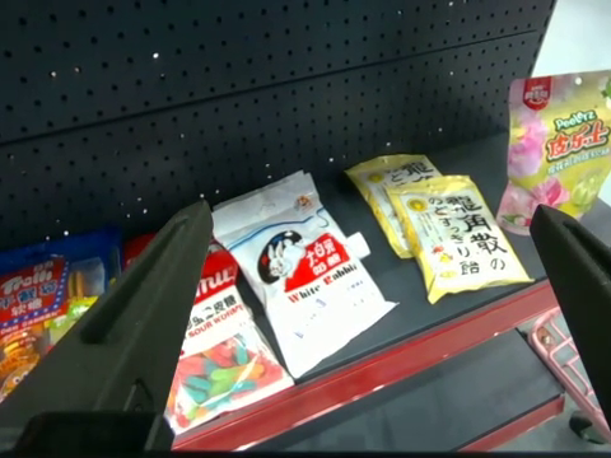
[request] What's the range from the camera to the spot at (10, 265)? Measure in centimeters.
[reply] 53.1 centimeters
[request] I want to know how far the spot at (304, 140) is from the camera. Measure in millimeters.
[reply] 590 millimeters
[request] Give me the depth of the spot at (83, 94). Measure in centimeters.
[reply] 46.3 centimeters
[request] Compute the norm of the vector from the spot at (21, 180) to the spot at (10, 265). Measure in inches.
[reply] 4.3 inches
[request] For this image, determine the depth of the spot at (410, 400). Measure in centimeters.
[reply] 79.0 centimeters
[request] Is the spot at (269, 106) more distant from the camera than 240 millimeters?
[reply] Yes
